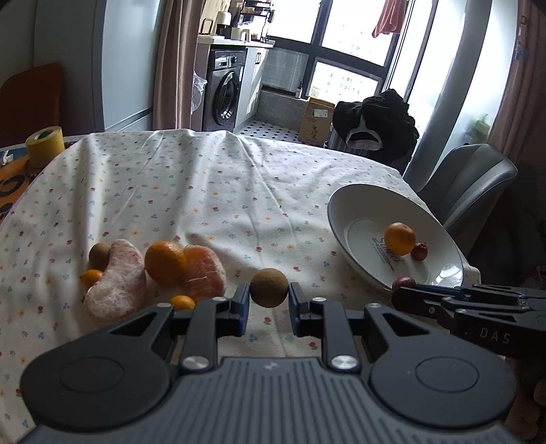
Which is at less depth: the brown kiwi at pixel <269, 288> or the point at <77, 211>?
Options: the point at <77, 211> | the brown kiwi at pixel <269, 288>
the brown kiwi at pixel <269, 288>
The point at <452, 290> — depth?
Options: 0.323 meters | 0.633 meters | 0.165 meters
0.165 meters
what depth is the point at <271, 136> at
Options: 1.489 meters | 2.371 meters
2.371 meters
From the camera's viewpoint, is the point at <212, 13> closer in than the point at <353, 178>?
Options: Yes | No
No
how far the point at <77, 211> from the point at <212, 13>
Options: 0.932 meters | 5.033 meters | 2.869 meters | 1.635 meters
1.635 meters
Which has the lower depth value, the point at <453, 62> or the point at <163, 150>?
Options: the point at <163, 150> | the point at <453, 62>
the point at <163, 150>
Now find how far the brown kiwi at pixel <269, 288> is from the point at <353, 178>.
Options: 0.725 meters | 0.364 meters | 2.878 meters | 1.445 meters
0.364 meters
